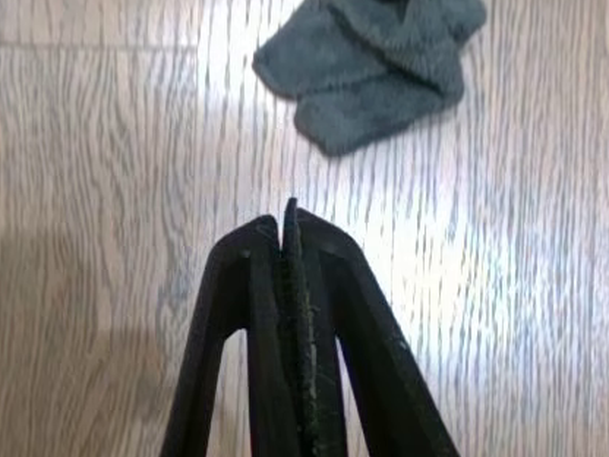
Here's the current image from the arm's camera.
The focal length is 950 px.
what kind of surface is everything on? a wood-grain surface
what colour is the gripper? black
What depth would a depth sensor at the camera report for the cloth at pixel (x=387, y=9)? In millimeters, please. about 571 mm
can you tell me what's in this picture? a black gripper with its fingers together points toward a crumpled dark grey cloth on a shiny wood-grain surface.
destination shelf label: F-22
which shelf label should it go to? F-22
